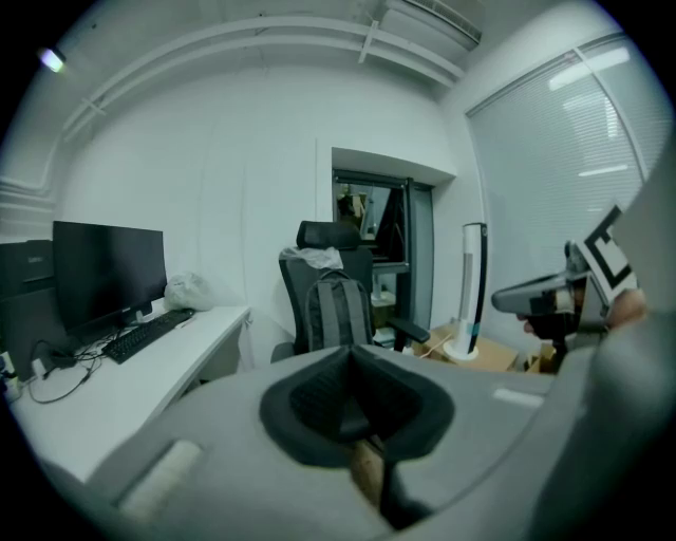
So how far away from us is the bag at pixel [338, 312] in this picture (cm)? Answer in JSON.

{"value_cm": 64.6}

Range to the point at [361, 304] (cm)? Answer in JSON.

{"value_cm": 68.4}

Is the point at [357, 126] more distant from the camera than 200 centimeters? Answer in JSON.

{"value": false}

